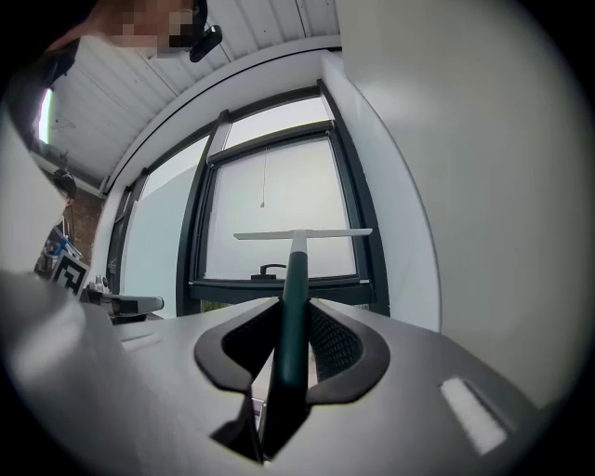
Please tell me the depth of the squeegee at x=297, y=279 as seen from the camera.
[A] 74 millimetres
[B] 187 millimetres
[C] 117 millimetres
Answer: [C] 117 millimetres
How far is it from the squeegee at x=297, y=279 over to point x=182, y=290?
[A] 367 millimetres
[B] 780 millimetres
Answer: [B] 780 millimetres
what is distance between point x=410, y=296 and point x=282, y=332
[A] 75 millimetres
[B] 329 millimetres
[C] 157 millimetres
Answer: [B] 329 millimetres
please estimate depth for point x=349, y=142
[A] 205 millimetres
[B] 568 millimetres
[C] 342 millimetres
Answer: [B] 568 millimetres
